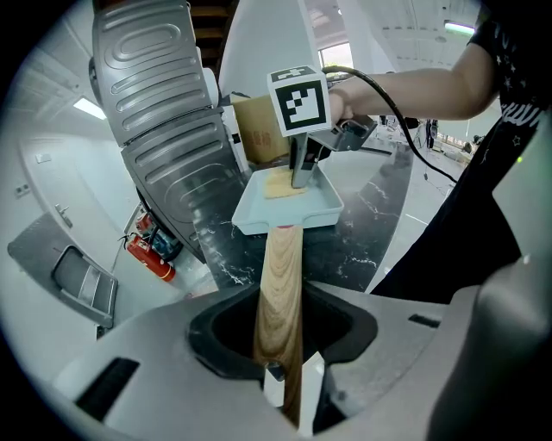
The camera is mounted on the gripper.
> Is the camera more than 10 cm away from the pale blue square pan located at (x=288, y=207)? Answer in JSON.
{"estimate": true}
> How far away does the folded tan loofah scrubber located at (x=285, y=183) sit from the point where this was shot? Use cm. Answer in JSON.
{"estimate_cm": 26.7}
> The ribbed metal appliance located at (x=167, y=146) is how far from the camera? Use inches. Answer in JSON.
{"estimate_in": 17.3}
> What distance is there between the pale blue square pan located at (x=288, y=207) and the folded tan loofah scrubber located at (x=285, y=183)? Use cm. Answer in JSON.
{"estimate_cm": 5.6}
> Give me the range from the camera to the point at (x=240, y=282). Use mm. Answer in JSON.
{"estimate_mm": 152}
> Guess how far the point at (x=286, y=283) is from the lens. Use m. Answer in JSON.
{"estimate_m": 0.099}
